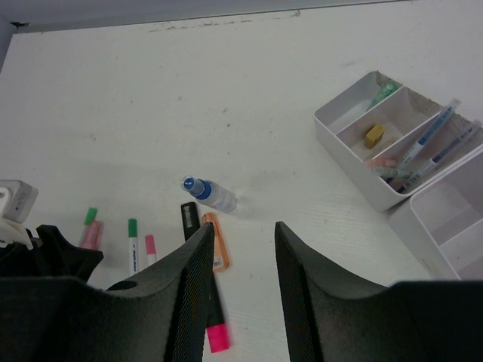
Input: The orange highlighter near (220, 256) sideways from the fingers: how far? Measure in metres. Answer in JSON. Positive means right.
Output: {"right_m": -0.036}
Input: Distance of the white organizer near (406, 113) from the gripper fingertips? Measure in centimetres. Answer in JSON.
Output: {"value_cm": 29.7}
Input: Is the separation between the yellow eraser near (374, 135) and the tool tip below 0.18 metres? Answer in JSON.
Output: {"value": false}
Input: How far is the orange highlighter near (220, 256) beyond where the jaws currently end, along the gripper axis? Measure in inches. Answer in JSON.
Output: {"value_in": 4.3}
